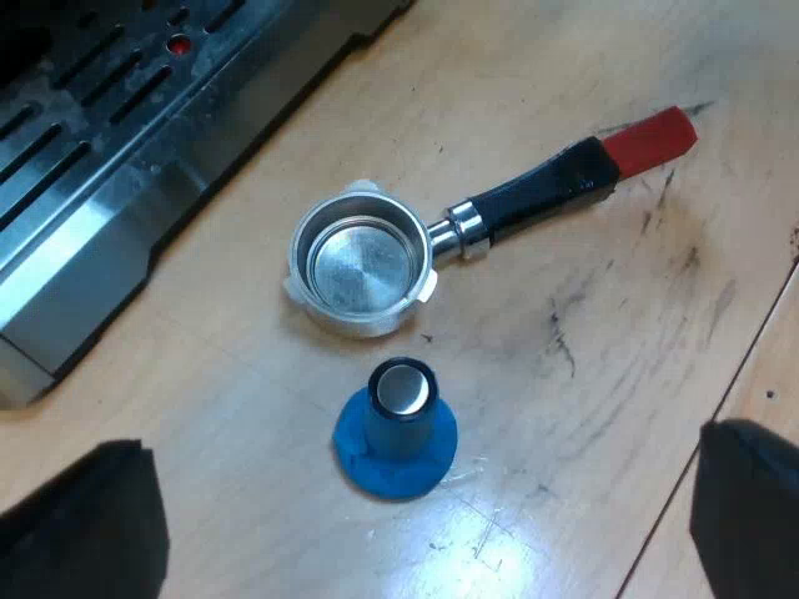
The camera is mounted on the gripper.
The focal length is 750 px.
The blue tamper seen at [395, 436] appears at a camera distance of 27 cm.
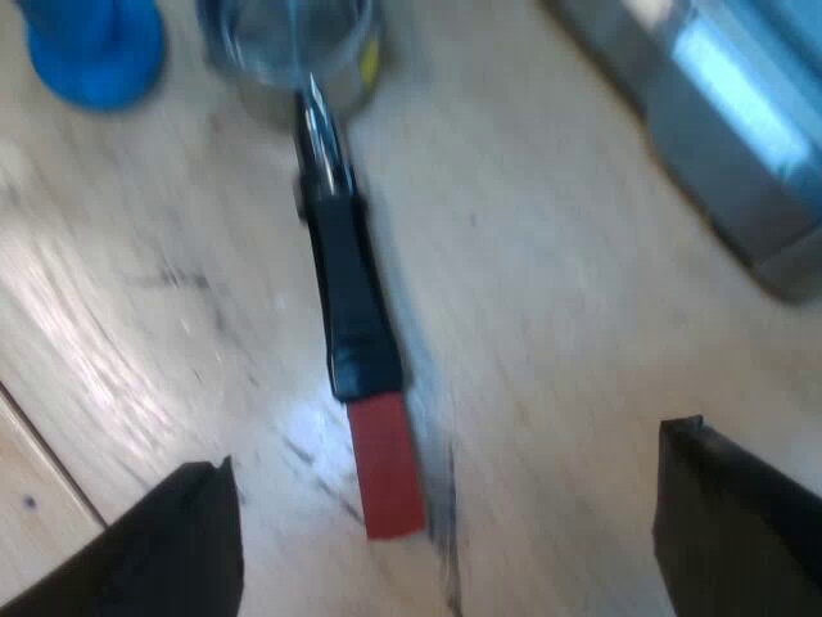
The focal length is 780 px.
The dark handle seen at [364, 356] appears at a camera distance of 27 cm.
